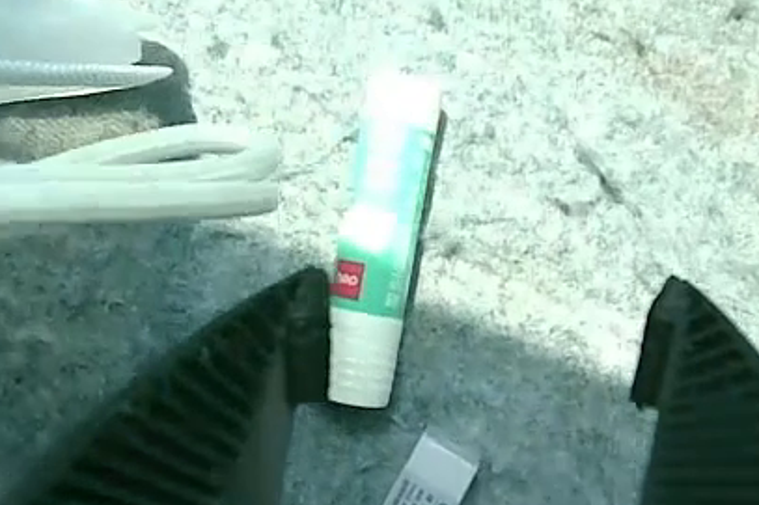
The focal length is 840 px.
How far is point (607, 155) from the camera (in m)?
0.223
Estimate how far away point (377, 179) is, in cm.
21.5
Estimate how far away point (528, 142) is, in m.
0.227
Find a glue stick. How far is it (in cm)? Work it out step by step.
Pixel: (401, 107)
Endpoints: (348, 405), (408, 74)
Size in pixels = √((408 − 348)² + (405 − 74)²) = 336 px
Actual size ≈ 8.7 cm
Depth = focal length × actual size ÷ size in pixels = 840 × 8.7 ÷ 336 = 21.7 cm
